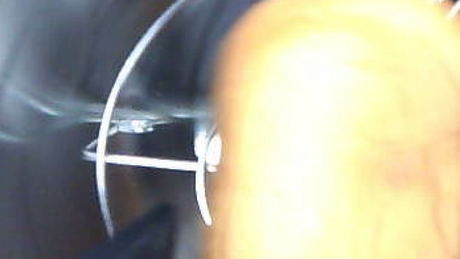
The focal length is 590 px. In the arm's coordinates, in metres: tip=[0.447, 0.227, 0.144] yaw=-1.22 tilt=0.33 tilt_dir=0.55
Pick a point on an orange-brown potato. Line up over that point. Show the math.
Orange-brown potato: at (341, 186)
Going straight down, the gripper lands at: (316, 221)
Gap right in the picture ≈ 0.005 m
Gap up in the picture ≈ 0.014 m
Picture right, in the arm's axes = (cos(yaw), sin(yaw)) = (cos(-1.22), sin(-1.22)) = (0.344, -0.939)
Picture up, in the arm's axes = (-sin(yaw), cos(yaw)) = (0.939, 0.344)
Move = gap right × picture right + gap up × picture up = 0.005 × (0.344, -0.939) + 0.014 × (0.939, 0.344) = (0.015, 0.000) m
Target = tip + move = (0.447, 0.227) + (0.015, 0.000) = (0.462, 0.227) m
Distance to move = √(0.015² + 0.000²) = 0.015 m
Already lined up (within 0.02 m)? 0.015 < 0.02, so yes
